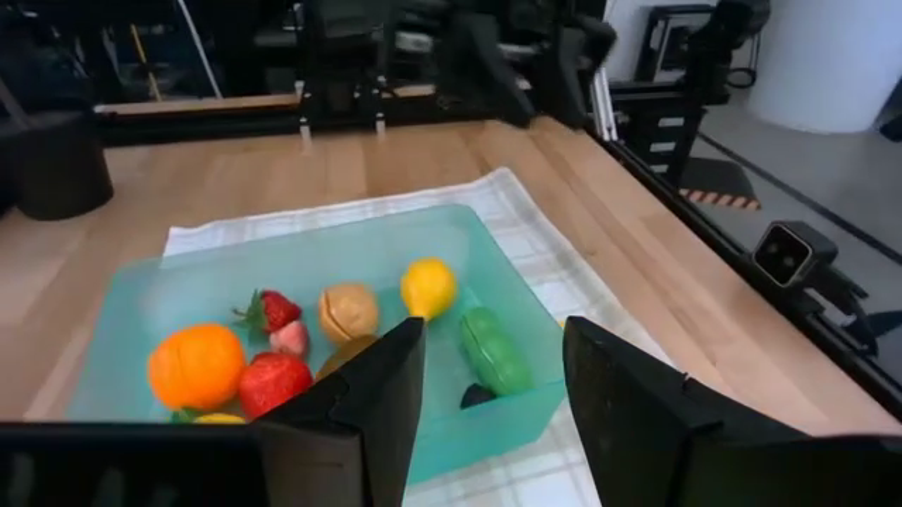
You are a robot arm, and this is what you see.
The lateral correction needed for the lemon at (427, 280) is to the left.
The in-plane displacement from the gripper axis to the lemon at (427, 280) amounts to 3 cm left and 8 cm down.
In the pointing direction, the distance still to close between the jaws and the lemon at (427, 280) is 22 cm.
